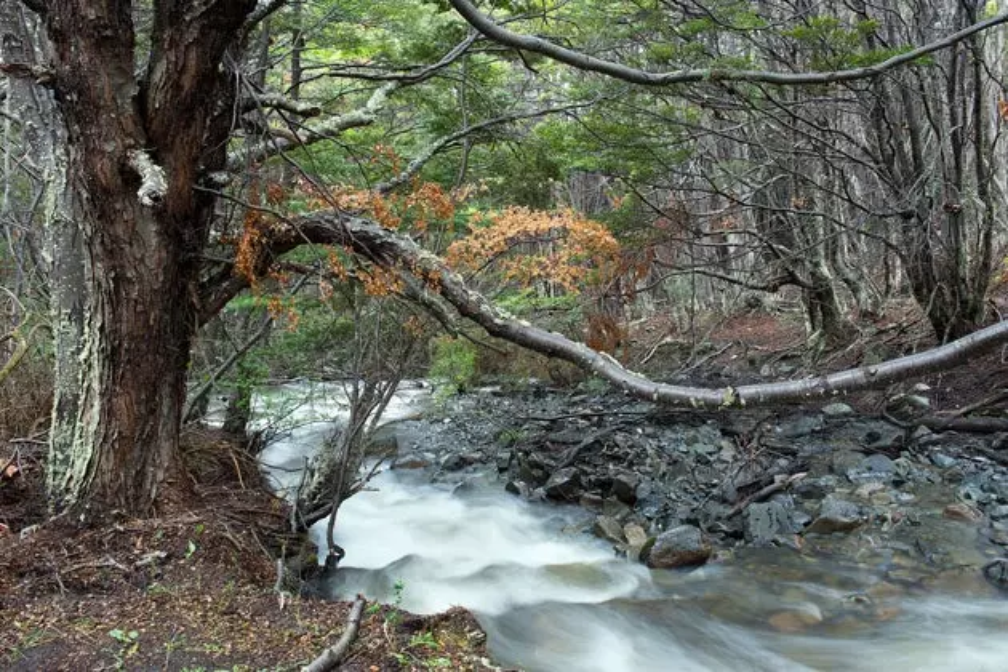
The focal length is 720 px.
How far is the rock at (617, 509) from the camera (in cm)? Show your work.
Endpoints: (603, 501), (632, 513)
Real span ≈ 35.8 cm
Apparent span = √((632 − 603)² + (513 − 501)²) = 31 px
Distance = focal length × real span ÷ apparent span = 720 × 35.8 ÷ 31 = 831.5 cm
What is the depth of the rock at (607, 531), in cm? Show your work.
Endpoints: (593, 524), (624, 539)
Real span ≈ 35.4 cm
Apparent span = √((624 − 593)² + (539 − 524)²) = 34 px
Distance = focal length × real span ÷ apparent span = 720 × 35.4 ÷ 34 = 749.6 cm
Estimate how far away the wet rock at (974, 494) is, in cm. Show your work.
Endpoints: (958, 489), (996, 498)
Real span ≈ 40.3 cm
Apparent span = √((996 − 958)² + (498 − 489)²) = 39 px
Distance = focal length × real span ÷ apparent span = 720 × 40.3 ÷ 39 = 744.0 cm
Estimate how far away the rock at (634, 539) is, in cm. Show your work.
Endpoints: (636, 524), (636, 560)
Real span ≈ 36.8 cm
Apparent span = 560 − 524 = 36 px
Distance = focal length × real span ÷ apparent span = 720 × 36.8 ÷ 36 = 736.0 cm
